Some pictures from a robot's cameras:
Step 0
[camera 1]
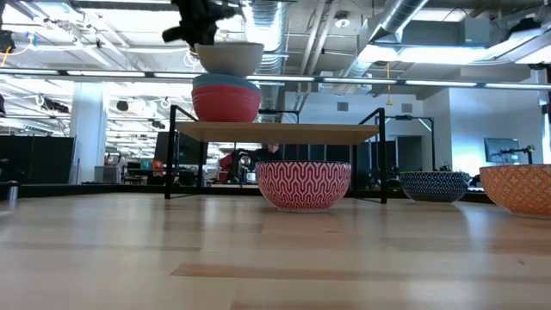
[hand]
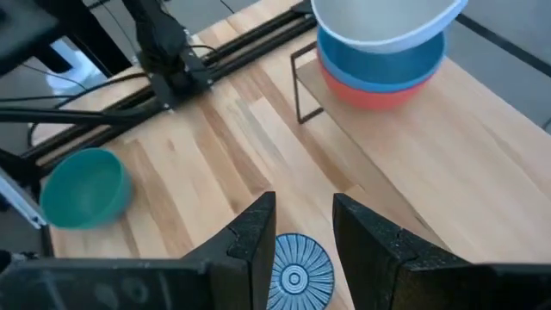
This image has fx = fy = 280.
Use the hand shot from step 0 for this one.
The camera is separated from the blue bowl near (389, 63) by 33.5 cm.
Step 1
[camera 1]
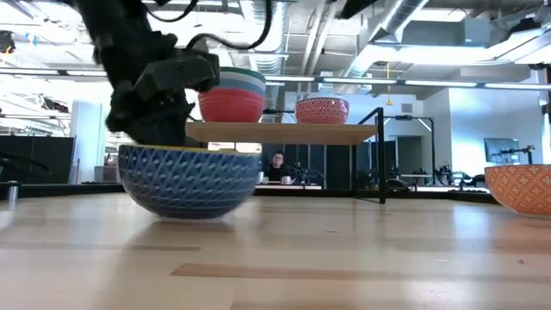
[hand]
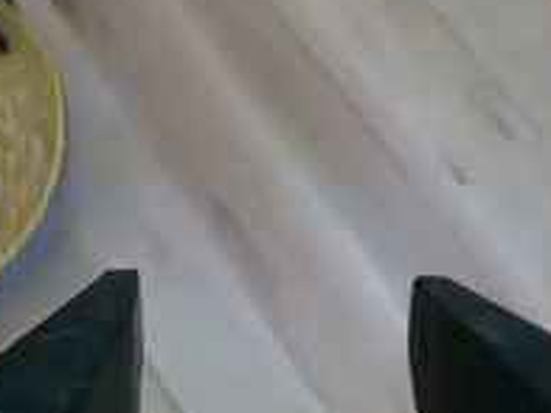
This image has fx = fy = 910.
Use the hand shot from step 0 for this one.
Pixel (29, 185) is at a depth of 56.4 cm.
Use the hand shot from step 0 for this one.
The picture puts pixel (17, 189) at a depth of 51.9 cm.
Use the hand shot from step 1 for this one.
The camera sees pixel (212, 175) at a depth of 36.1 cm.
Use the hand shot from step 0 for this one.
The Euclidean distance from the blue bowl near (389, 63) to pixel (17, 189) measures 67.1 cm.
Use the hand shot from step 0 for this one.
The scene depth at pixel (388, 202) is 48.4 cm.
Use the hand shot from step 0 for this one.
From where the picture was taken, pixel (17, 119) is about 46.6 cm away.
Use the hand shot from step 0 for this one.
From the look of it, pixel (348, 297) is 42.7 cm from the camera.
